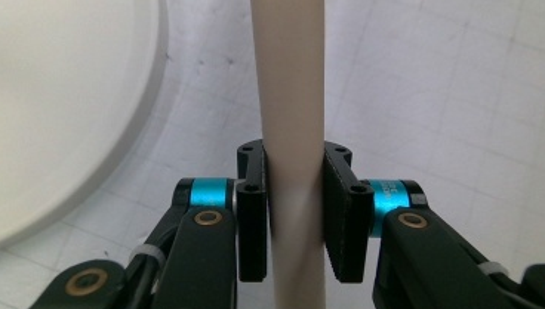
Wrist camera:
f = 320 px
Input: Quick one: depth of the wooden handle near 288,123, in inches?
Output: 3.2 inches
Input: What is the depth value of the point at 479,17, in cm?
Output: 16.3 centimeters
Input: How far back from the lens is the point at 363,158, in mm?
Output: 150 millimeters
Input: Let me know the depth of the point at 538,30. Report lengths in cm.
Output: 16.3 centimeters
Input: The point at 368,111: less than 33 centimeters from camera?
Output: yes
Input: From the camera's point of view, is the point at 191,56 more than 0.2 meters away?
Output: no
